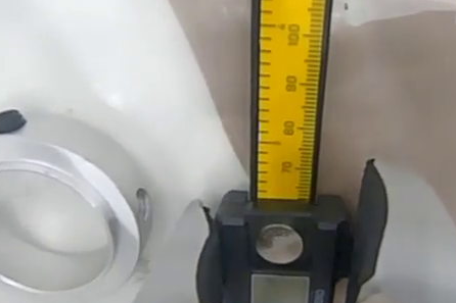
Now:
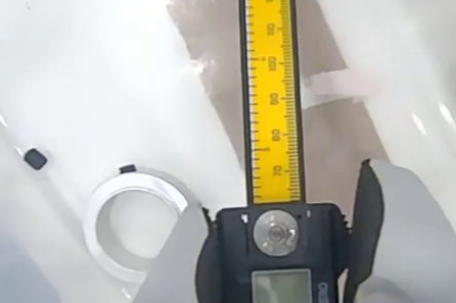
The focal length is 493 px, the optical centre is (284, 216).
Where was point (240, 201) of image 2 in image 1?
[236, 186]
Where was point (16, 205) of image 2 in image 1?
out of view
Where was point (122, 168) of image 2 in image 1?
out of view
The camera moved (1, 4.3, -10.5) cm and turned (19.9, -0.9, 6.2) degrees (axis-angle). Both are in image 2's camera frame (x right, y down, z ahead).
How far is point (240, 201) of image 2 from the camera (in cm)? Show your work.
Match in image 1: (236, 186)
Lens distortion: small
Without the rotation = (236, 186) rotated by (-19.9, 0.9, -6.2) degrees = (249, 366)
Parallax in y = 366 − 201 = 165 px
Pixels from centre = 366 − 216 = 150 px
Depth = (focal length × move down − pixels from centre × move ahead) / parallax = (493 × 4.3 − 150 × (-10.5)) / 165 = (2119.9 − (-1575)) / 165 = 3694.9 / 165 = 22.4 cm
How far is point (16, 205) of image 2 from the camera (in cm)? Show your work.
Match in image 1: out of view, so can't triangulate
Depth ≈ 21.7 cm
